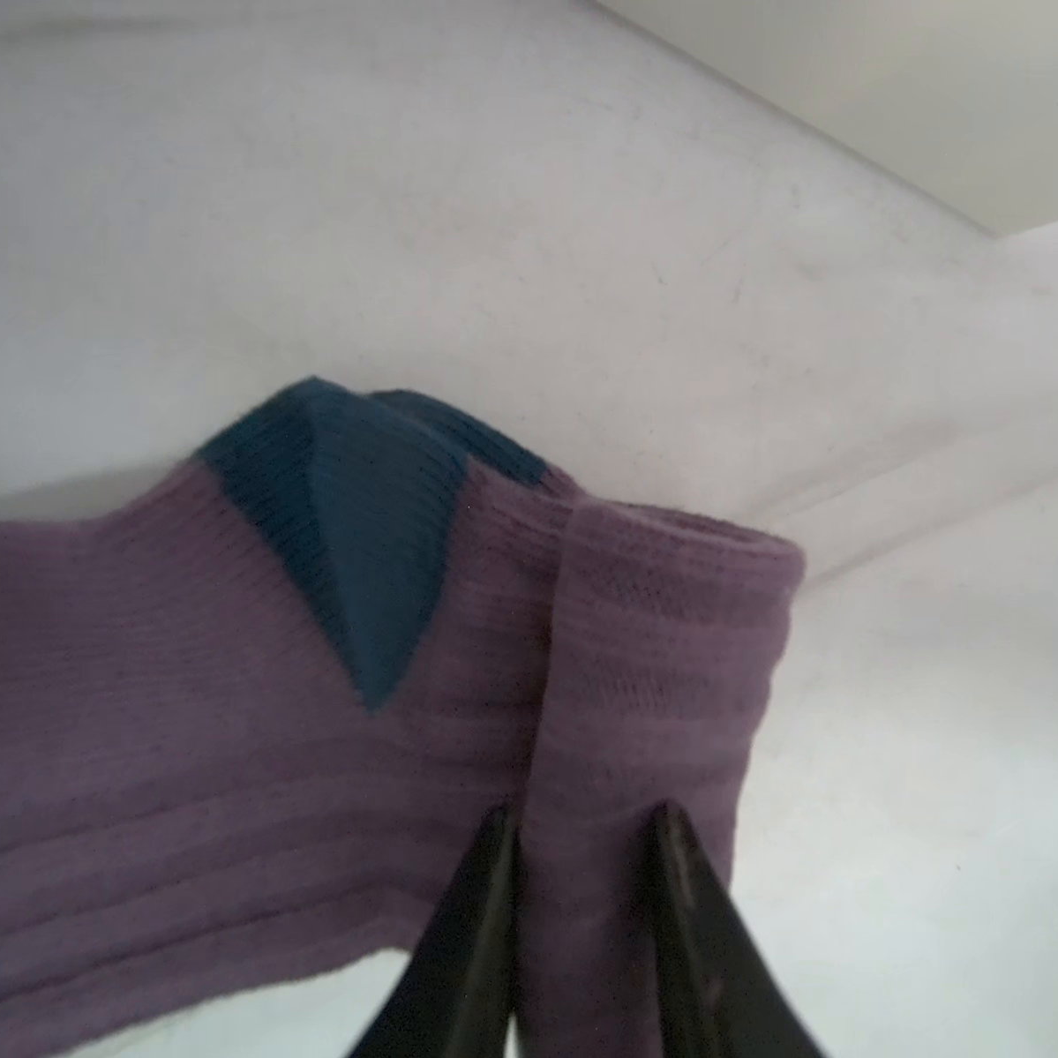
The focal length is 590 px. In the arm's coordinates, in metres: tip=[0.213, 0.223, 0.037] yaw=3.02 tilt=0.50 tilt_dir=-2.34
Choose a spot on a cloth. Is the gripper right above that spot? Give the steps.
Cloth: at (204, 711)
Spot straight below the gripper: (575, 841)
Gap right in the image: about -0.056 m
Gap up in the image: about 0.018 m
Image right, in the arm's axes = (cos(yaw), sin(yaw)) = (cos(3.02), sin(3.02)) = (-0.993, 0.121)
Image up, in the arm's axes = (-sin(yaw), cos(yaw)) = (-0.121, -0.993)
Move = gap right * image right + gap up * image up = -0.056 * (-0.993, 0.121) + 0.018 * (-0.121, -0.993) = (0.053, -0.025) m
Target = tip + move = (0.213, 0.223) + (0.053, -0.025) = (0.266, 0.198) m
Distance to move = sqrt(0.053^2 + (-0.025)^2) = 0.059 m
Lined up (within 0.02 m)? 0.059 >= 0.02, so no
